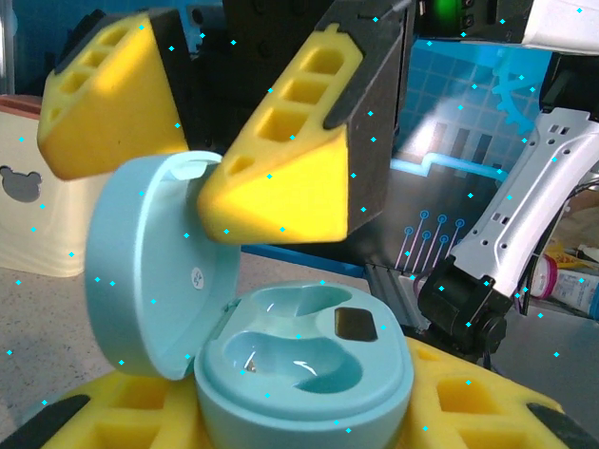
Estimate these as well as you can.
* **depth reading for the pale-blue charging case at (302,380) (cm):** 6.7
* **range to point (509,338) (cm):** 58.8
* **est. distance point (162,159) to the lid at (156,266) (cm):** 1.8
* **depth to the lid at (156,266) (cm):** 6.2
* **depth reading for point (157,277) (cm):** 6.2
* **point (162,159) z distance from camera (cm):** 6.3
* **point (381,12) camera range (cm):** 10.0
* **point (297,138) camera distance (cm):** 8.4
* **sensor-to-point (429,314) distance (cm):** 40.8
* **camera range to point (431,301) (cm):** 40.4
